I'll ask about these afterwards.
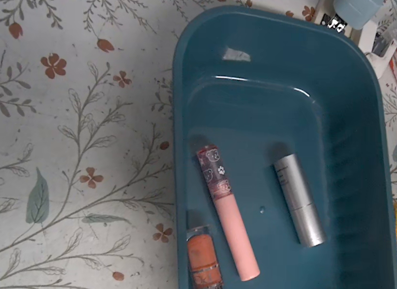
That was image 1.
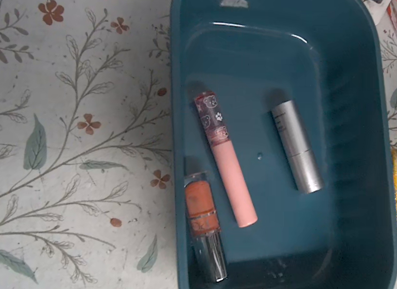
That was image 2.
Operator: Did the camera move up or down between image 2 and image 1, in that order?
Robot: Up.
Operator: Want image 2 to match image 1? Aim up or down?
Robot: Up.
